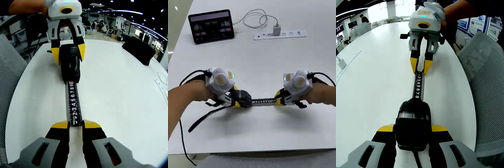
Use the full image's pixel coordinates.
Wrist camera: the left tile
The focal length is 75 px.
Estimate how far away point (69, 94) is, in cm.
15.5
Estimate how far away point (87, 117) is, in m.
0.134
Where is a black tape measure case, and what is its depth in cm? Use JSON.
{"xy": [70, 65], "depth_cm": 15.2}
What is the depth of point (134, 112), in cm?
12.7
